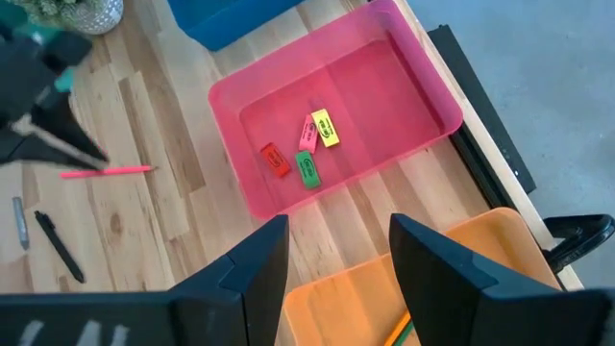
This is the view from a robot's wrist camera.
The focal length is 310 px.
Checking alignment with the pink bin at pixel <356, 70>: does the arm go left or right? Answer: right
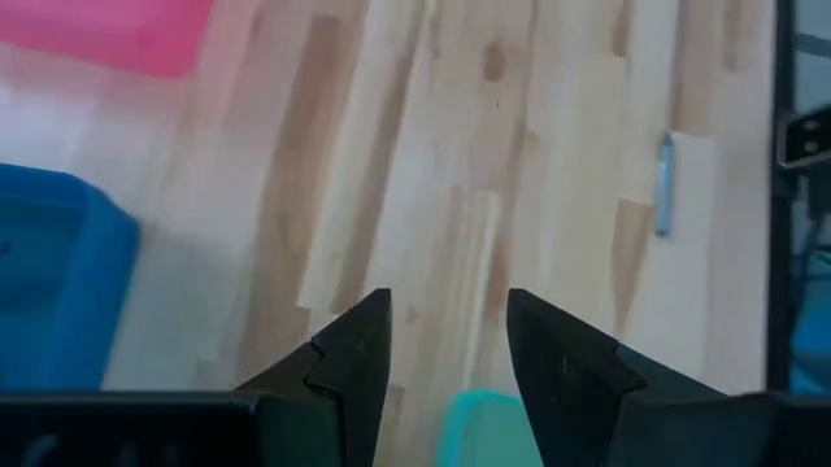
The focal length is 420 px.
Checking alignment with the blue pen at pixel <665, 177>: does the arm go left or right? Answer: right
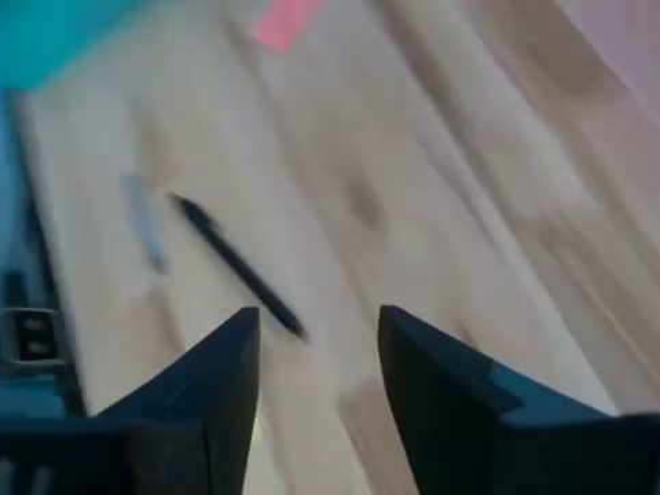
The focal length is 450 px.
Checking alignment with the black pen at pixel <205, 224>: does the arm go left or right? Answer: left
